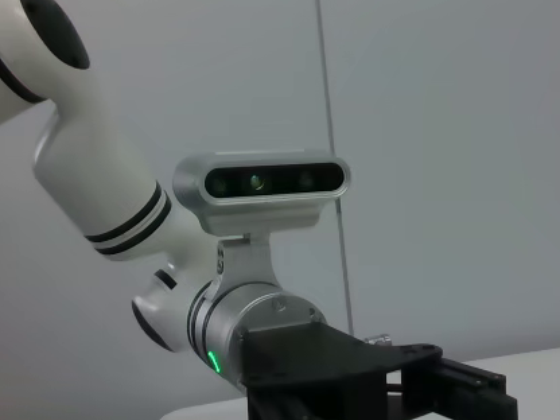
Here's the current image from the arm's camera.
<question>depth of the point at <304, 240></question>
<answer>~83.9 cm</answer>
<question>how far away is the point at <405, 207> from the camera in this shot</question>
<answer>~84.3 cm</answer>
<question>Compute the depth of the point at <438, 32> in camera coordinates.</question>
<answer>~82.8 cm</answer>
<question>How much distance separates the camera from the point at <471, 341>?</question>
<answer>~86.0 cm</answer>
